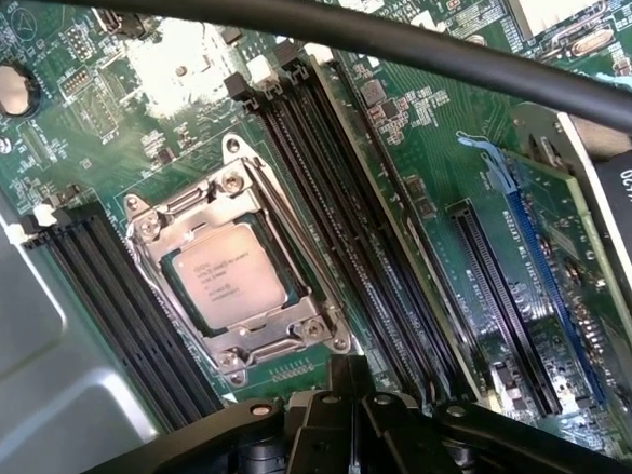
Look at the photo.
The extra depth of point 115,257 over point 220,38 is 38 millimeters.
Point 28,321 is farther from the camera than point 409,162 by 37 millimeters.
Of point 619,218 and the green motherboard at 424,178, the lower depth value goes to point 619,218.
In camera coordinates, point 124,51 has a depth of 168 millimeters.
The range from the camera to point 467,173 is 152 millimeters.
